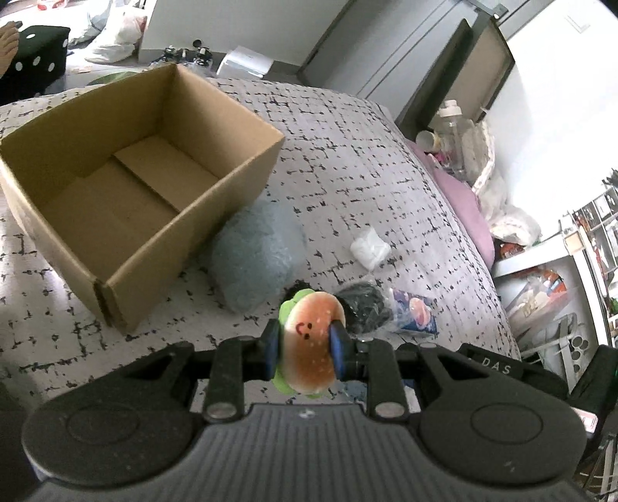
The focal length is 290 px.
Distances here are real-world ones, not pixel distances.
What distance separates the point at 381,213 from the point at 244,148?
236 mm

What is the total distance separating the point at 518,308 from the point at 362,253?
2.405 feet

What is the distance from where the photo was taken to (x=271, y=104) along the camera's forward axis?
40.1cm

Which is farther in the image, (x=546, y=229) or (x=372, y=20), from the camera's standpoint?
(x=372, y=20)

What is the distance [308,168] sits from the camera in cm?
38.1

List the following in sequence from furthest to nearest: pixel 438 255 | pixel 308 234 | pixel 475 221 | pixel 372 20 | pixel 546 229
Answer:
pixel 372 20, pixel 546 229, pixel 475 221, pixel 438 255, pixel 308 234

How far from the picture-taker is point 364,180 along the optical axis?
0.43 m

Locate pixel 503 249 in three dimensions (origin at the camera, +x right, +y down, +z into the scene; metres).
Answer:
(0.555, -0.025, 0.670)

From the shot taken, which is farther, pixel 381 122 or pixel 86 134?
pixel 381 122

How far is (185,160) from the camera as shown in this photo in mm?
281

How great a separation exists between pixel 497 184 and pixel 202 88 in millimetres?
786

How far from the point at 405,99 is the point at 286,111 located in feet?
2.91

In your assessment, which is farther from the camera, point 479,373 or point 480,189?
point 480,189

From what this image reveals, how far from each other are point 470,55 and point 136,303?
848 millimetres

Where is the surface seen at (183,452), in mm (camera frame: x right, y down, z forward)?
(-24, 38, 43)

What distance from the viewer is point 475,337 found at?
0.40 metres

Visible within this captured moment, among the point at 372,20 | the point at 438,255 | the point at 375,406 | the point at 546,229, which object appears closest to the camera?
the point at 375,406

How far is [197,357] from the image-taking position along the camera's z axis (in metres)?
0.09

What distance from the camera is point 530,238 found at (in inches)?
22.13

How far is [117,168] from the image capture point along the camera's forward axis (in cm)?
23.8

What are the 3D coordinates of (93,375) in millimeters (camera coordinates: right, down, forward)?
(-158, 87, 157)

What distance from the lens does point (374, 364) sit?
0.08 metres

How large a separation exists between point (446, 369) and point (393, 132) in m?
0.58
